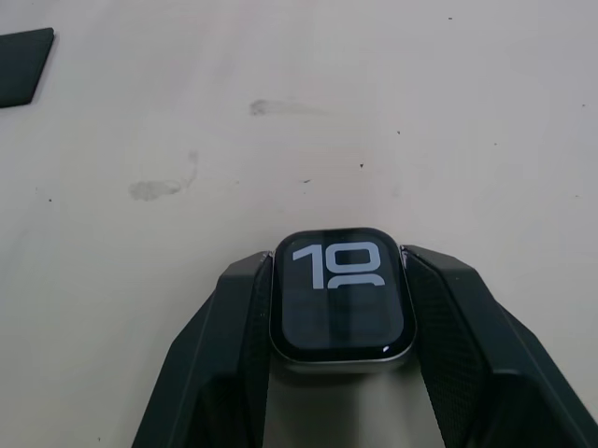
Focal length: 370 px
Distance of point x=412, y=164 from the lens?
about 12.7 cm
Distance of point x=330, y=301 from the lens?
about 8.7 cm
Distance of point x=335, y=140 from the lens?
about 13.6 cm
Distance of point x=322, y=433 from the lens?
about 8.7 cm
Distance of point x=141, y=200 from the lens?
about 12.9 cm
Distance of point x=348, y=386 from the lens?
about 9.2 cm
